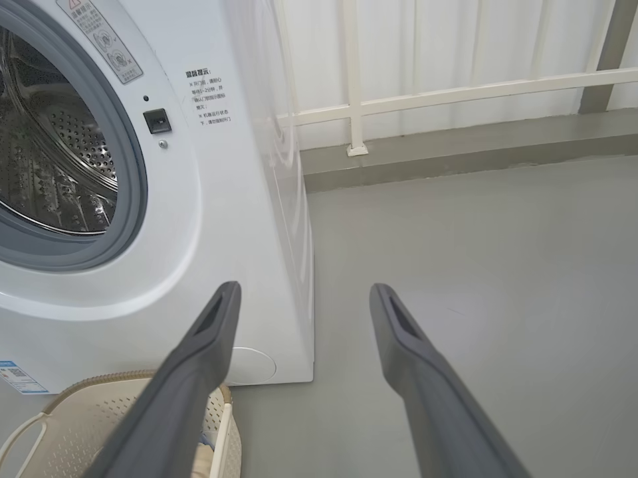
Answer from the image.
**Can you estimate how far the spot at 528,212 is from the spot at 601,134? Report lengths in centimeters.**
48 cm

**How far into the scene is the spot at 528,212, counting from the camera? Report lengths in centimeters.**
93 cm

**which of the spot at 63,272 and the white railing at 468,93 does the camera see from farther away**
the white railing at 468,93

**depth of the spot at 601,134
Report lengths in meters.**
1.12 m

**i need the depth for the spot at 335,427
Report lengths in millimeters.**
499 mm

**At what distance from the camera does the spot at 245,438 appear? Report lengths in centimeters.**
49 cm

